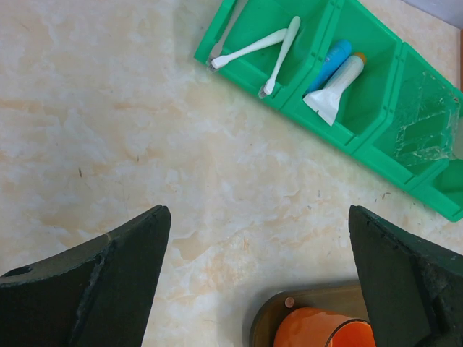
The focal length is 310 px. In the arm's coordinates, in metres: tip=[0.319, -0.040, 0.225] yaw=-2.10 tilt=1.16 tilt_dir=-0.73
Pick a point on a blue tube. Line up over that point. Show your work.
Blue tube: pixel (341, 50)
Going straight down, the gripper lands at: (173, 235)
Error right in the image: about 0.213 m
Error up in the image: about 0.265 m
Image right, in the arm's axes = (cos(yaw), sin(yaw)) = (cos(-2.10), sin(-2.10)) = (-0.505, -0.863)
Image up, in the arm's axes = (-sin(yaw), cos(yaw)) = (0.863, -0.505)
Move = error right * image right + error up * image up = 0.213 * (-0.505, -0.863) + 0.265 * (0.863, -0.505) = (0.121, -0.318) m
New position = tip + move = (0.319, -0.040) + (0.121, -0.318) = (0.440, -0.358) m
Distance to move = sqrt(0.121^2 + (-0.318)^2) = 0.340 m
Lined up already (within 0.02 m)? 0.340 >= 0.02, so no
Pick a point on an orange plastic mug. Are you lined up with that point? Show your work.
Orange plastic mug: pixel (315, 328)
Going straight down, the gripper lands at: (173, 235)
Error right in the image: about 0.120 m
Error up in the image: about -0.087 m
Image right, in the arm's axes = (cos(yaw), sin(yaw)) = (cos(-2.10), sin(-2.10)) = (-0.505, -0.863)
Image up, in the arm's axes = (-sin(yaw), cos(yaw)) = (0.863, -0.505)
Move = error right * image right + error up * image up = 0.120 * (-0.505, -0.863) + (-0.087) * (0.863, -0.505) = (-0.136, -0.060) m
New position = tip + move = (0.319, -0.040) + (-0.136, -0.060) = (0.183, -0.100) m
Distance to move = sqrt((-0.136)^2 + (-0.060)^2) = 0.149 m
Lined up (within 0.02 m)? 0.149 >= 0.02, so no
